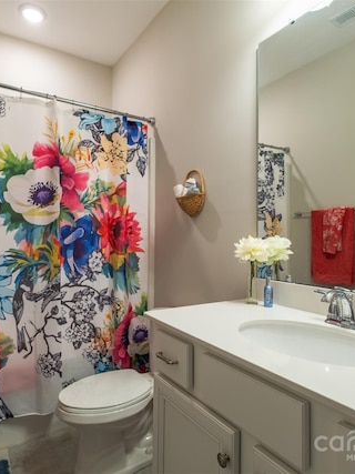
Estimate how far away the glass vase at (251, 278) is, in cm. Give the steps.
Opposite edges: (252, 261), (252, 304)
Actual size ≈ 18.6 cm
Size in pixels = 304 - 261 = 43 px
Focal length ≈ 290 px
Distance = focal length · actual size / size in pixels = 290 · 18.6 / 43 = 125.4 cm
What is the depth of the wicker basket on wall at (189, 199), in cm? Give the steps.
Opposite edges: (202, 174), (184, 212)
Actual size ≈ 23.3 cm
Size in pixels = √((202 - 184)² + (212 - 174)²) = 42 px
Distance = focal length · actual size / size in pixels = 290 · 23.3 / 42 = 160.9 cm
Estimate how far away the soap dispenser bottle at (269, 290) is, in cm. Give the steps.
Opposite edges: (268, 276), (268, 307)
Actual size ≈ 12.6 cm
Size in pixels = 307 - 276 = 31 px
Distance = focal length · actual size / size in pixels = 290 · 12.6 / 31 = 117.9 cm
